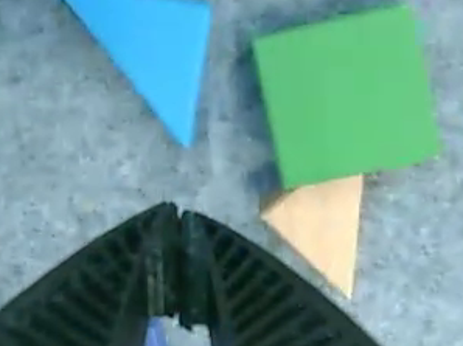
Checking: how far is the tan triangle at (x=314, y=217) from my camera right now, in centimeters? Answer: about 16.9 cm
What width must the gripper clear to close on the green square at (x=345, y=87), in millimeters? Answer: about 36 mm
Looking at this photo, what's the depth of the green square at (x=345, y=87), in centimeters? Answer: about 15.4 cm
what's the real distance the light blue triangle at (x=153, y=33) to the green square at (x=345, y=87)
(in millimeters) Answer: about 44 mm
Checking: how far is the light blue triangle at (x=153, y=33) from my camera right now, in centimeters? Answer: about 15.5 cm
